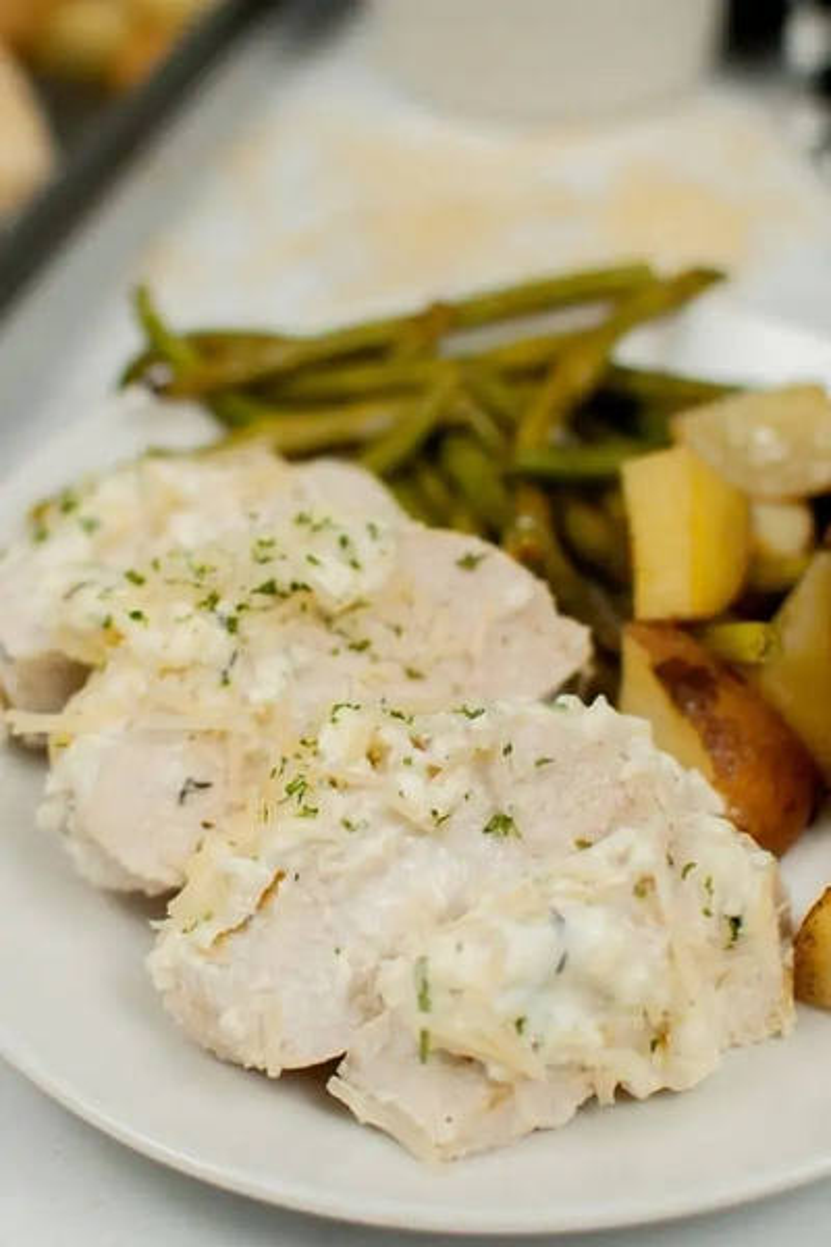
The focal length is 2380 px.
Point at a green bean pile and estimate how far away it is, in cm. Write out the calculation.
Position in the image: (468, 414)
Endpoints: (144, 352), (667, 443)
Size in pixels = √((667 − 144)² + (443 − 352)²) = 531 px
Physical size ≈ 10.7 cm
Depth = focal length × physical size ÷ size in pixels = 2380 × 10.7 ÷ 531 = 48.0 cm
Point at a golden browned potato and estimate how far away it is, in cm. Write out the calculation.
Position in the image: (719, 732)
Endpoints: (628, 626), (805, 828)
Size in pixels = √((805 − 628)² + (828 − 626)²) = 269 px
Physical size ≈ 4.5 cm
Depth = focal length × physical size ÷ size in pixels = 2380 × 4.5 ÷ 269 = 39.8 cm
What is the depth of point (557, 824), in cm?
36.3
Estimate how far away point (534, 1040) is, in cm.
33.9
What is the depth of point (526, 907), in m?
0.346
